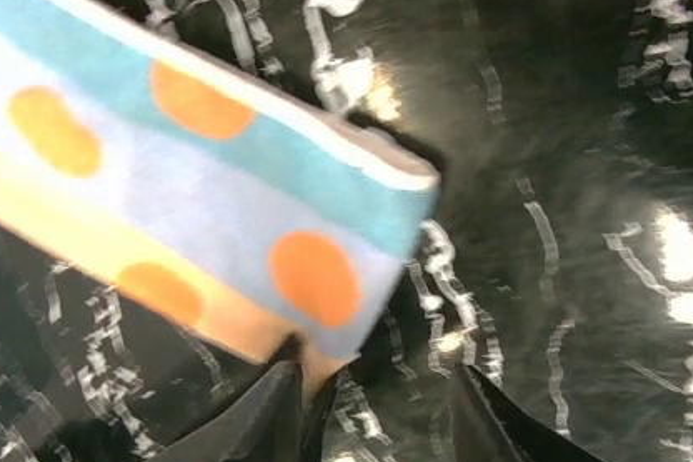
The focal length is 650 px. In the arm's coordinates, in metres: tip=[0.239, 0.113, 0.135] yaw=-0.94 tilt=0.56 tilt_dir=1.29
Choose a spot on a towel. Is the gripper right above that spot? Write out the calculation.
Towel: at (235, 209)
Spot straight below the gripper: (491, 213)
Offset right in the image: about -0.106 m
Offset up in the image: about -0.004 m
Image right, in the arm's axes = (cos(yaw), sin(yaw)) = (cos(-0.94), sin(-0.94)) = (0.590, -0.808)
Image up, in the arm's axes = (-sin(yaw), cos(yaw)) = (0.808, 0.590)
Move = offset right * image right + offset up * image up = -0.106 * (0.590, -0.808) + (-0.004) * (0.808, 0.590) = (-0.066, 0.083) m
Target = tip + move = (0.239, 0.113) + (-0.066, 0.083) = (0.173, 0.196) m
Length of the move = sqrt((-0.066)^2 + 0.083^2) = 0.106 m
Lined up (within 0.02 m)? 0.106 >= 0.02, so no
